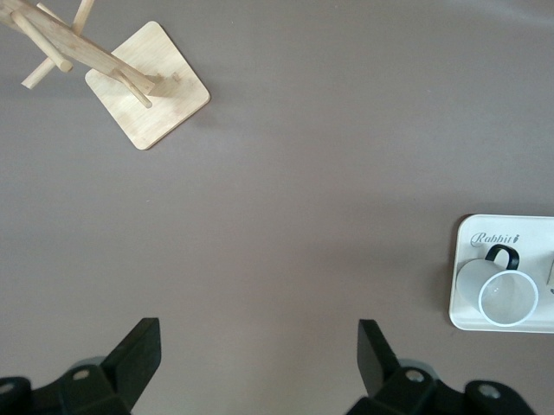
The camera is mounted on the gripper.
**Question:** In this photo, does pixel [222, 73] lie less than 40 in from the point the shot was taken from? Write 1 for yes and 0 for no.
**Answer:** 1

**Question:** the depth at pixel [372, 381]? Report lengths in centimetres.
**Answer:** Looks like 12.5 cm.

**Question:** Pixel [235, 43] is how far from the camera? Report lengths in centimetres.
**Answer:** It's about 57.2 cm away.

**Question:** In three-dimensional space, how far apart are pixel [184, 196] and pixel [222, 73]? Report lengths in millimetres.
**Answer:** approx 226 mm

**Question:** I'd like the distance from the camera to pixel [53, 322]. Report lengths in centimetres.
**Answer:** Close to 64.5 cm.

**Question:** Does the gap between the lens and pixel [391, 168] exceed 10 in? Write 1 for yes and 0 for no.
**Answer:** 1

